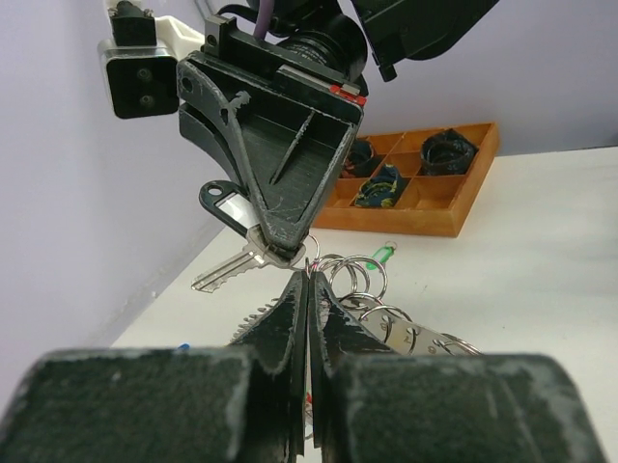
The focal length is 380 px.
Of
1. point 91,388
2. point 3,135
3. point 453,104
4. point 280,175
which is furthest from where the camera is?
point 453,104

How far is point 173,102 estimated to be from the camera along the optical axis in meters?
0.246

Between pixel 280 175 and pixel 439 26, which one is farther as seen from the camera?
pixel 439 26

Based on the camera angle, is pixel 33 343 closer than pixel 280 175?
No

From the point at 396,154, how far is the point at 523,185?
22.2 centimetres

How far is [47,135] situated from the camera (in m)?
0.592

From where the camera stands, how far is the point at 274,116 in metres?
0.202

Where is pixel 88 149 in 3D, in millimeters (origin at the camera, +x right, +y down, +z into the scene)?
(-388, -141, 640)

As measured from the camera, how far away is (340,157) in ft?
0.615

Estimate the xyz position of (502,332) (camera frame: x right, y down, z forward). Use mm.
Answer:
(199, 108, 397)

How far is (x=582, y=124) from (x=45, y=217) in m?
0.890

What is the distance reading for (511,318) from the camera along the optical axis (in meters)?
0.405

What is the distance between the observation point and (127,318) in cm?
68.8

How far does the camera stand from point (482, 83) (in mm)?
657

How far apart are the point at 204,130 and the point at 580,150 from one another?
2.018ft

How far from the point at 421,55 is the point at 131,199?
618mm

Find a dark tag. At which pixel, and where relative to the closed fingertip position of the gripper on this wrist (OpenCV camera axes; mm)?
(224, 200), offset (-39, -33, 23)

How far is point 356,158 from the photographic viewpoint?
2.345 ft
